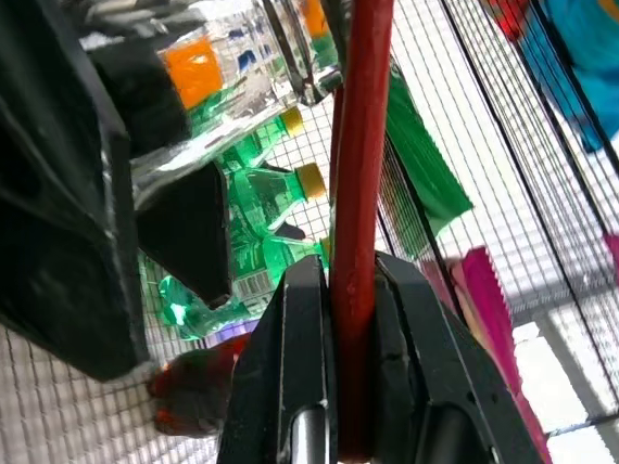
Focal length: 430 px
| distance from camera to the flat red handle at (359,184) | 68 millimeters |
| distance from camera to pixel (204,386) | 283 millimeters |
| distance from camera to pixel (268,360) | 66 millimeters |
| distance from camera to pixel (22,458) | 178 millimeters |
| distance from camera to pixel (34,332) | 61 millimeters |
